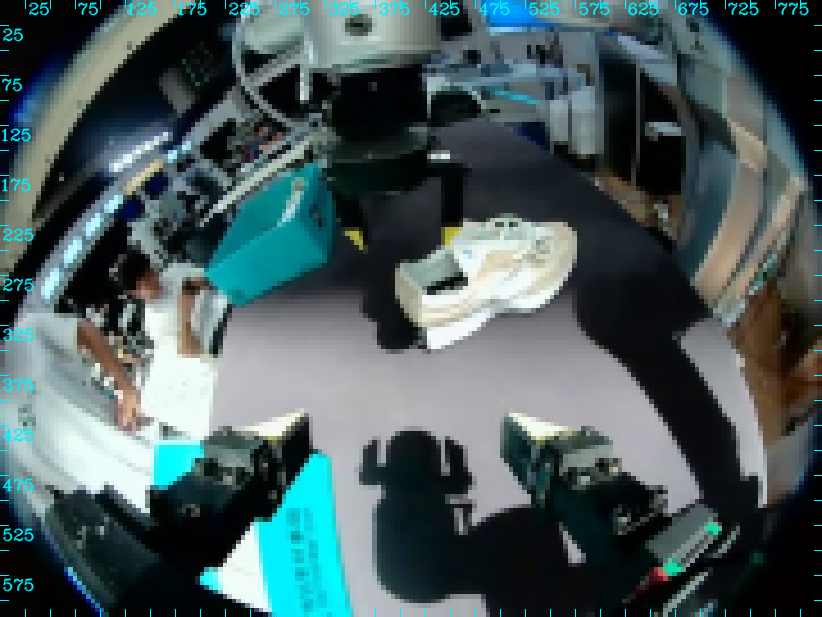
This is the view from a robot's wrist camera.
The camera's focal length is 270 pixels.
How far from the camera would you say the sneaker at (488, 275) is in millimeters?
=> About 300 millimetres
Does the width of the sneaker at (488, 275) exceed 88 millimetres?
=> Yes
